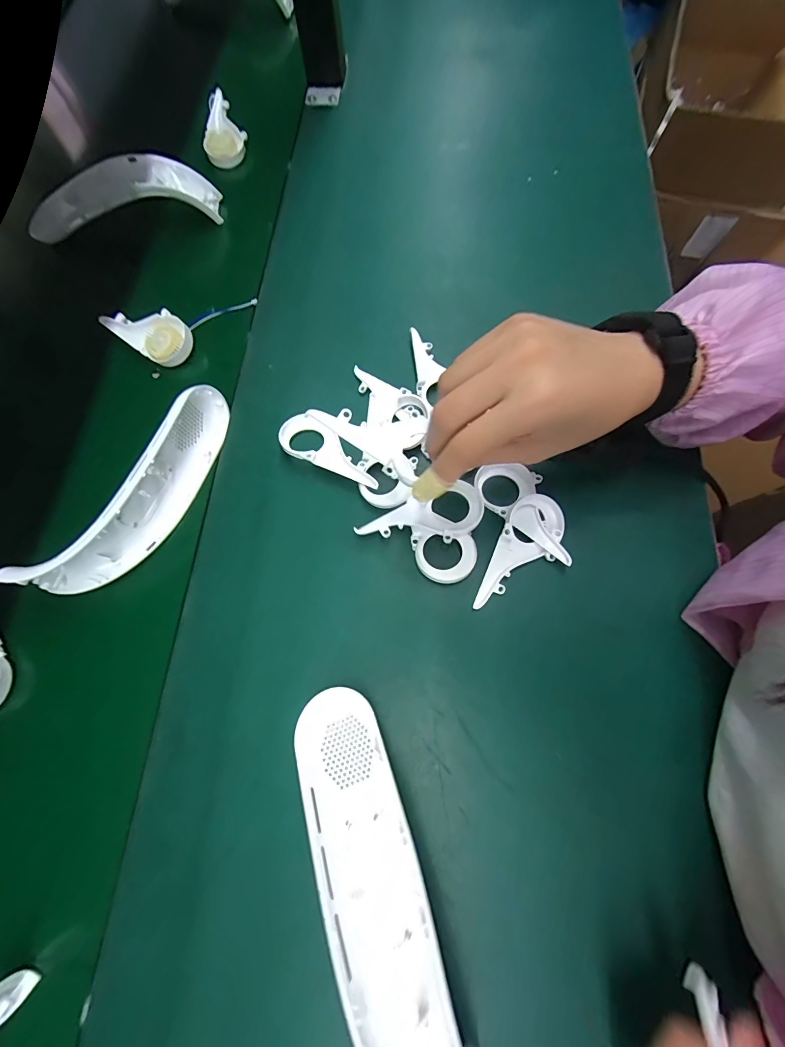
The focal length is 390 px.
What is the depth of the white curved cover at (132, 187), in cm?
41.3
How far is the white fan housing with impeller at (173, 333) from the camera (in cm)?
36.7
